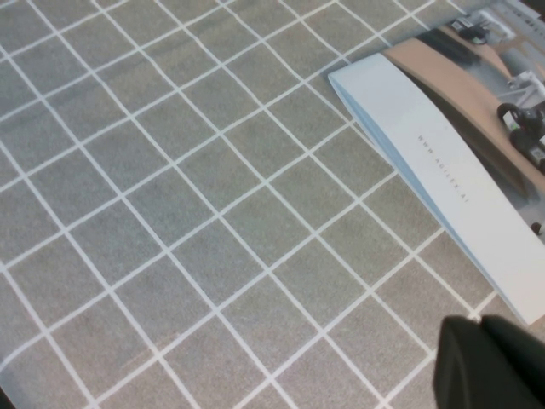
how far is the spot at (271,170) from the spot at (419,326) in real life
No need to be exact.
About 13 cm

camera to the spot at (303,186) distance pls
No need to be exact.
About 33 cm

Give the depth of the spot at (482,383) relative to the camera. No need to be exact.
About 9 cm

